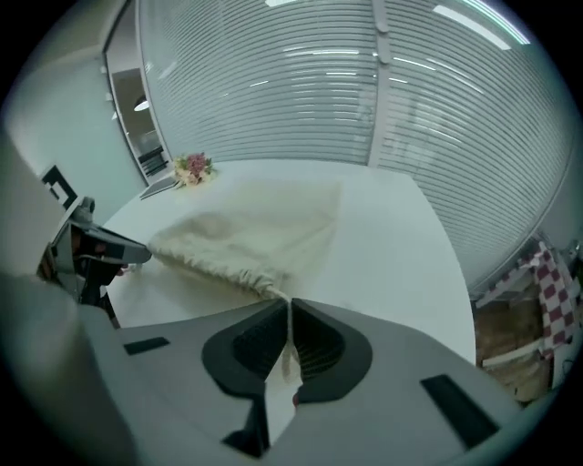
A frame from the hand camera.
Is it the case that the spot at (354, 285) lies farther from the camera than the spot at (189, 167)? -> no
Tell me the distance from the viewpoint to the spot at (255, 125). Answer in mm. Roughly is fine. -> 417
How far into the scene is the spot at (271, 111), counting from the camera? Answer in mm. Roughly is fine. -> 369
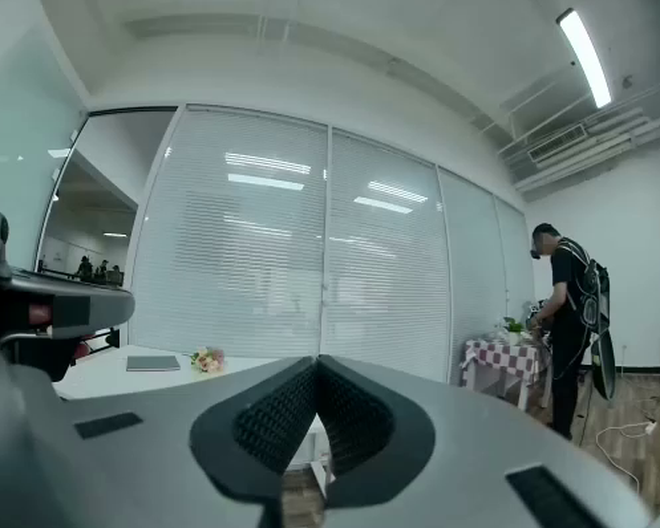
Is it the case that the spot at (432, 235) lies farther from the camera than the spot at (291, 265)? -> yes
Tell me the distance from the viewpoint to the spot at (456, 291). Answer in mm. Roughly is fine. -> 1579
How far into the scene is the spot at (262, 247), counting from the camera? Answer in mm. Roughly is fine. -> 1081
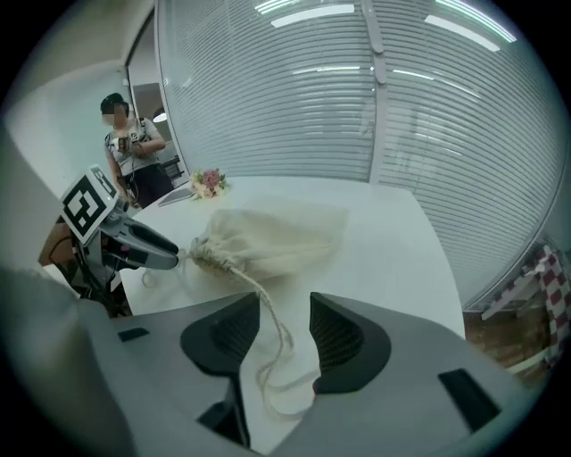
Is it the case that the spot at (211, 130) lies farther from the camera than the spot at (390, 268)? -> yes
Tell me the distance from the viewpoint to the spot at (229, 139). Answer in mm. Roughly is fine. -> 535
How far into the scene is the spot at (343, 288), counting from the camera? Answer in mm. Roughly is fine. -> 160
